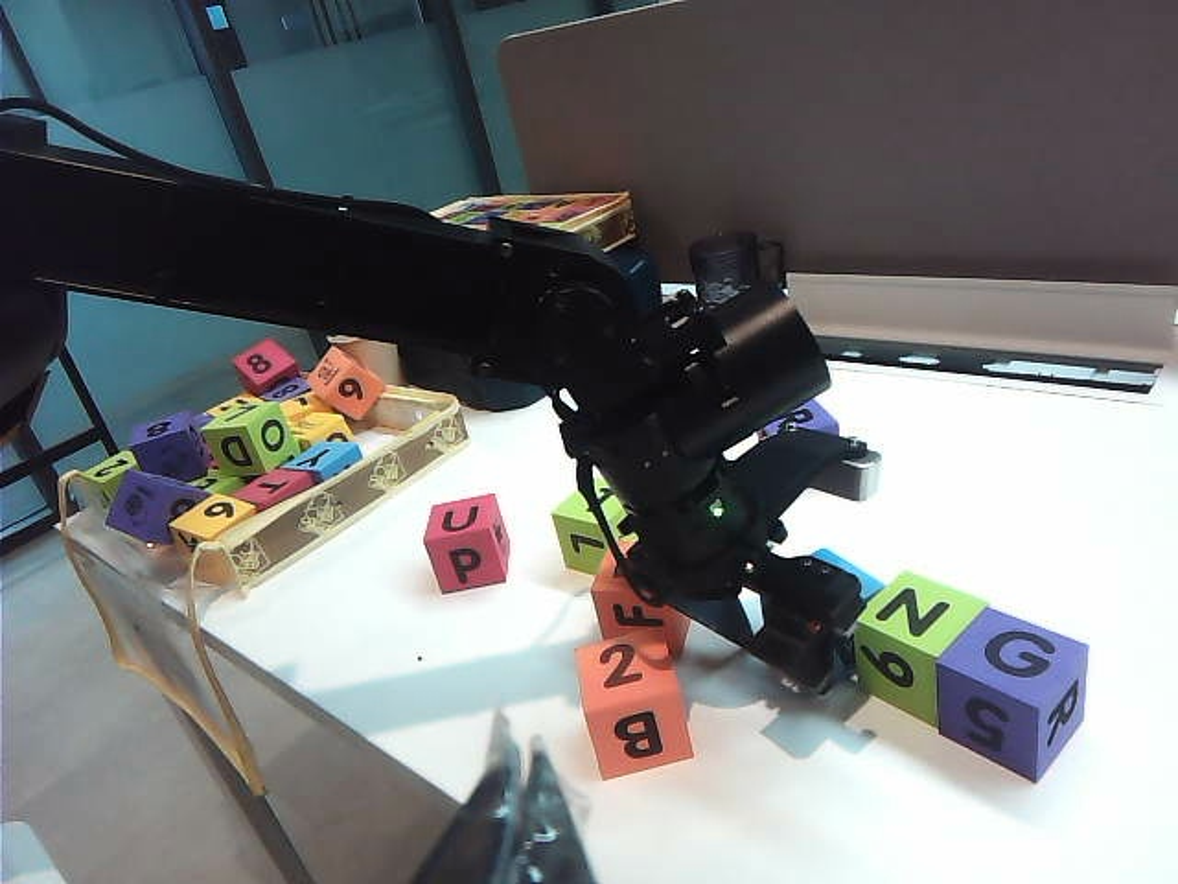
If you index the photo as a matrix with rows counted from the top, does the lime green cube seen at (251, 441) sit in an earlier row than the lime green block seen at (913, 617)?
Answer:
Yes
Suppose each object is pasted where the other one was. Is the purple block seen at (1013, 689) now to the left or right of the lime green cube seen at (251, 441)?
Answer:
Left
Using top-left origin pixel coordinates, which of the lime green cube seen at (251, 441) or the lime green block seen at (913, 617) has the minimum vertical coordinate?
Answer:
The lime green cube
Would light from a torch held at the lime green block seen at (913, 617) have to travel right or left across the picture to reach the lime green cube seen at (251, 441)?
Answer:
Left
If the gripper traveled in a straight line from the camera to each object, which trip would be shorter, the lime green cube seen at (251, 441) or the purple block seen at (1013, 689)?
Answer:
The purple block
